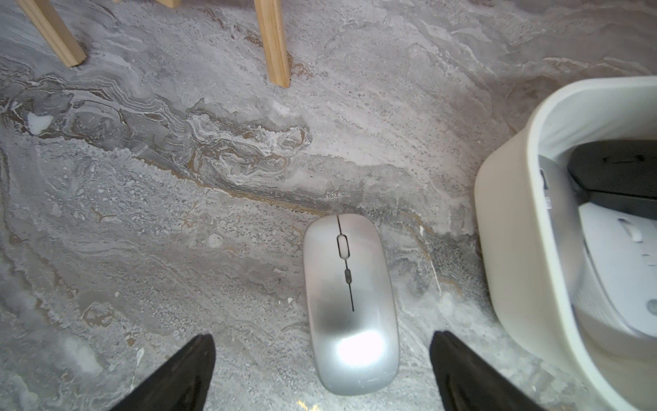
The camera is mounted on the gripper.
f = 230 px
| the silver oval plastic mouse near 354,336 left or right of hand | right |
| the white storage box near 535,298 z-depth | 11.8 cm |
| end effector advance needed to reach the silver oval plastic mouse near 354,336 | 2.9 cm |
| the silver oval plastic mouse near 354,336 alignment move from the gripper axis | right: 1.9 cm / down: 3.8 cm |
